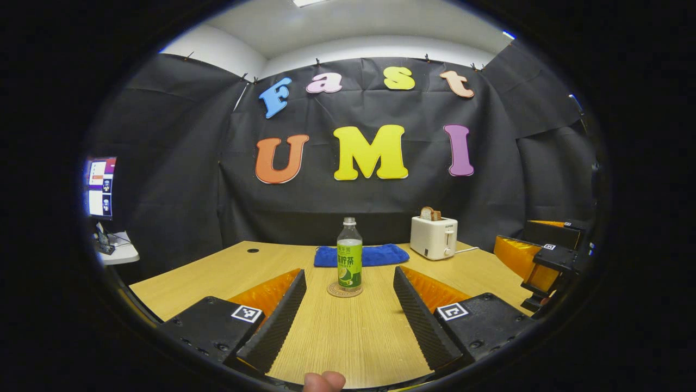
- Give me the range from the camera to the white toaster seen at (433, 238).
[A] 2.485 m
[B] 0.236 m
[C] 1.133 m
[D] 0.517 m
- [D]
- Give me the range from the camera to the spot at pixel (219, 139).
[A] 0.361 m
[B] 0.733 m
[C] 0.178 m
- [B]
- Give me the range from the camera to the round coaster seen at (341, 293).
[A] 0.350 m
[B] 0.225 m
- [A]
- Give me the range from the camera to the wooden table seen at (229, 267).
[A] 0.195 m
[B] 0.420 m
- [B]
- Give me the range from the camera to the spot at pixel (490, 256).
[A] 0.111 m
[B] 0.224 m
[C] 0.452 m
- [C]
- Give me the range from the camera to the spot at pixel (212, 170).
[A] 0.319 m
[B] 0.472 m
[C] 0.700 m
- [C]
